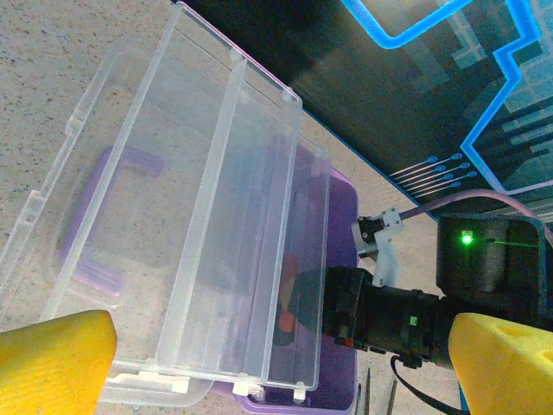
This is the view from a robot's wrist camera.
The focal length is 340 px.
In this image, the depth of point (67, 374) is roughly 7.5 cm.
Measured from the camera, point (123, 90) is 32.8 cm away.
The distance between the lens and point (8, 137) is 25.2 cm.
distance from point (67, 374) to point (38, 157) is roughly 24.6 cm
